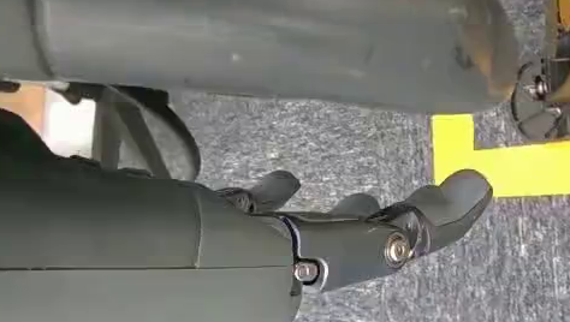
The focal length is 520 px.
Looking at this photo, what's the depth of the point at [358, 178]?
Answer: around 32.3 inches
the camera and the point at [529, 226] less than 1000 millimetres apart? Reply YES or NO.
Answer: YES
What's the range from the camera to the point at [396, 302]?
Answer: around 29.6 inches
